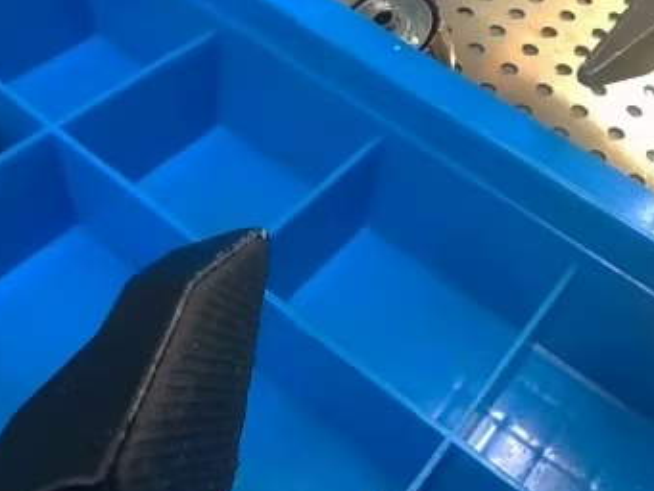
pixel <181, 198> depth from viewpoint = 0.208 m
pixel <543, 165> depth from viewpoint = 0.156 m
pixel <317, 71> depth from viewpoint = 0.184 m
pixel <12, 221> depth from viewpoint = 0.186 m
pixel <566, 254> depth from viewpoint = 0.163 m
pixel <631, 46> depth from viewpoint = 0.146 m
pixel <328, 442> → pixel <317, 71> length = 0.087 m
